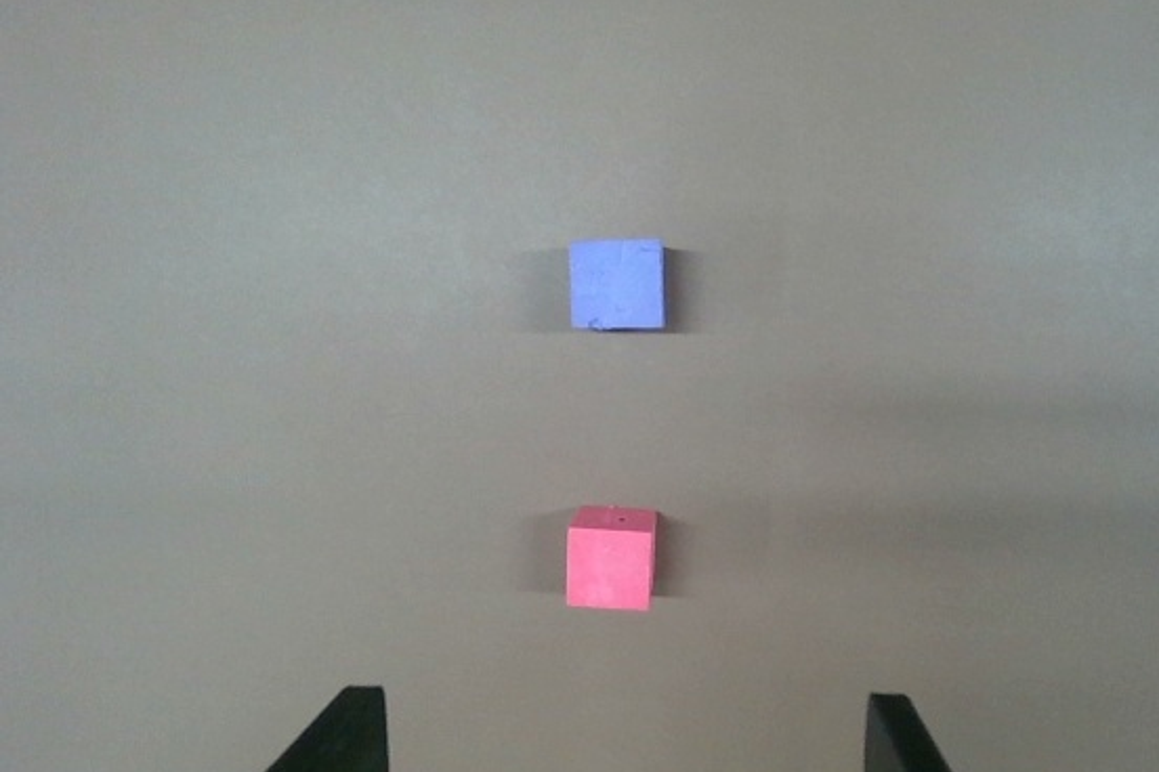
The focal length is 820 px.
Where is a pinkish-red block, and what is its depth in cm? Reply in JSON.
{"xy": [609, 571], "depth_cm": 58.0}
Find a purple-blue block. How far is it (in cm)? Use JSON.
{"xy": [614, 271], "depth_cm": 54.6}
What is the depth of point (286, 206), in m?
0.60
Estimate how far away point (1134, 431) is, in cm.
61.3
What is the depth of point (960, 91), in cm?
57.7
